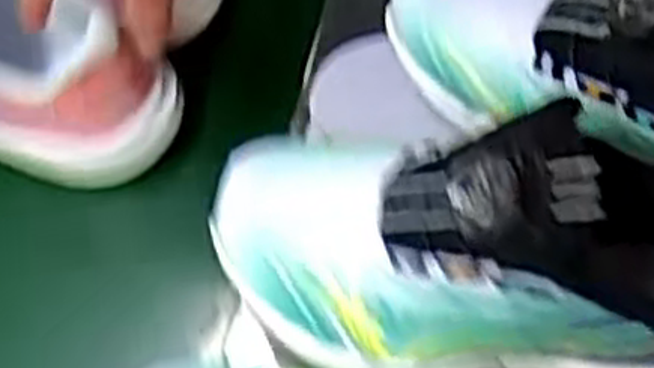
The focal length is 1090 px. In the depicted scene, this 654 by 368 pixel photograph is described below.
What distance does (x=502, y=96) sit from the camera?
461 millimetres

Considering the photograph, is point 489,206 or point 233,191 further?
point 233,191

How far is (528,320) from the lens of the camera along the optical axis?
403mm

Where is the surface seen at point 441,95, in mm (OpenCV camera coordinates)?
(49, -38, 465)

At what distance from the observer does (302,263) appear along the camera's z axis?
0.423 meters

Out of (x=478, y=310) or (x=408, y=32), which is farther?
(x=408, y=32)

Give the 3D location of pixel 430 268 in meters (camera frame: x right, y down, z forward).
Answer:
(0.038, 0.031, 0.404)

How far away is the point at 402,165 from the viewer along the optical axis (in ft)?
1.368

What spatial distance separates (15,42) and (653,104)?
371 millimetres

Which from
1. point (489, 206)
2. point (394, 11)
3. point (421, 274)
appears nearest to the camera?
point (489, 206)

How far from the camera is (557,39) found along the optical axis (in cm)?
42.2

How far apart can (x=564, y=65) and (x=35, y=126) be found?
29.0 cm

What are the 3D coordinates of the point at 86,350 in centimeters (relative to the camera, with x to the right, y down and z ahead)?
(-21.3, 14.7, 98.4)

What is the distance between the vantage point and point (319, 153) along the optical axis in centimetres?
44.1

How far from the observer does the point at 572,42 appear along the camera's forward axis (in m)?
0.418

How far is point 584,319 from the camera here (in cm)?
39.3

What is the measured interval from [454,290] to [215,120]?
31.7cm

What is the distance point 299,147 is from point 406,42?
0.223ft

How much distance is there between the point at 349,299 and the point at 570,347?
0.085 metres

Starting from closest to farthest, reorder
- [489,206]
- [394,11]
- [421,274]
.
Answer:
[489,206] → [421,274] → [394,11]

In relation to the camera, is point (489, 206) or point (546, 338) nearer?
point (489, 206)

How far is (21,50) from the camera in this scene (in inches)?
24.07

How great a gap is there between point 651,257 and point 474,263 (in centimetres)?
9.9
